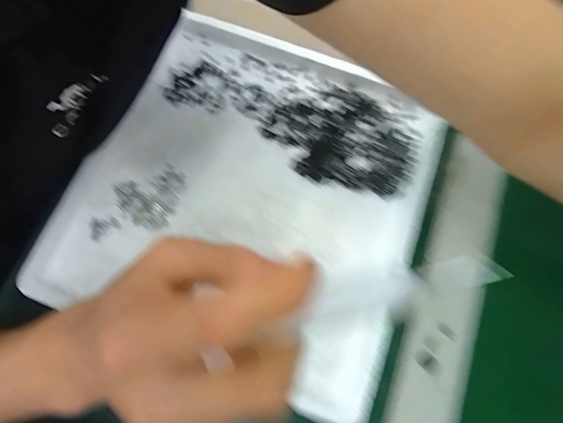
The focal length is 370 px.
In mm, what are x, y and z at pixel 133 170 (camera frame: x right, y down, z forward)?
(-118, -32, 291)

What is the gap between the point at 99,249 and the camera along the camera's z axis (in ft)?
0.89

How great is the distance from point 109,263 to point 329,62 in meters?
0.24

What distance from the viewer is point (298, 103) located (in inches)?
12.77

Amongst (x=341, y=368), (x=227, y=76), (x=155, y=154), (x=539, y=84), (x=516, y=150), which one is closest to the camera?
(x=539, y=84)

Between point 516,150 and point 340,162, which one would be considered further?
point 340,162

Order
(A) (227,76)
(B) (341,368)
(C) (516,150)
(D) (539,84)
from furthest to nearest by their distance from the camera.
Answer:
(A) (227,76)
(B) (341,368)
(C) (516,150)
(D) (539,84)

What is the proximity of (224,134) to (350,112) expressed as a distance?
110 millimetres

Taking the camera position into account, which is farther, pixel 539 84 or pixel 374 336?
pixel 374 336

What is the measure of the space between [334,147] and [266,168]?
0.06 metres

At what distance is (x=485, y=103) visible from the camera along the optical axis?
0.20 metres

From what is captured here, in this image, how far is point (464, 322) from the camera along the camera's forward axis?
0.959ft

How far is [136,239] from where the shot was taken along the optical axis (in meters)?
0.28

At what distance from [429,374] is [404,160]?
0.541ft

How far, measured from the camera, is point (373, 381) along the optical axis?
24.8cm

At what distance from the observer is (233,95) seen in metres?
0.32

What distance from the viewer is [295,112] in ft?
1.05

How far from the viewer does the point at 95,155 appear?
287 millimetres

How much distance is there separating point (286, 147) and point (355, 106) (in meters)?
0.07

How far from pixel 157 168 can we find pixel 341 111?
0.532ft

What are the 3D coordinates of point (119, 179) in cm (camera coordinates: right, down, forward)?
(-12.8, -2.6, 28.7)

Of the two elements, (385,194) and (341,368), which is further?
(385,194)

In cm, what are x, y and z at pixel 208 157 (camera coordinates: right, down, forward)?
(-6.0, -4.4, 30.4)
